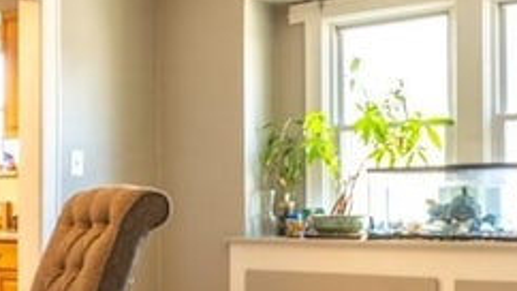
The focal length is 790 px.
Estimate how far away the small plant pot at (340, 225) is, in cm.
376.2
